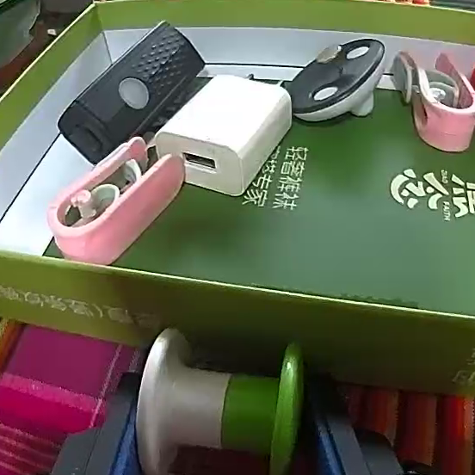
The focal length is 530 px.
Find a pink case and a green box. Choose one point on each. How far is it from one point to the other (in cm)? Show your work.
Pink case: at (117, 204), depth ~ 14.8 cm
Green box: at (397, 342), depth ~ 10.5 cm
Offset in the image plane ~ 7.3 cm
Depth offset = 14.8 - 10.5 = 4.3 cm
Distance = sqrt(offset in the image plane**2 + depth offset**2) = sqrt(7.3**2 + 4.3**2) = 8.5 cm
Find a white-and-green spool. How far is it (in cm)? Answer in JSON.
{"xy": [220, 410], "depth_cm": 9.8}
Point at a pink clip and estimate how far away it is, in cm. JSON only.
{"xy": [440, 101], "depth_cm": 17.0}
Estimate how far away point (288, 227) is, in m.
0.159
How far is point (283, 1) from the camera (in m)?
0.194
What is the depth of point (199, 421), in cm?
9.9
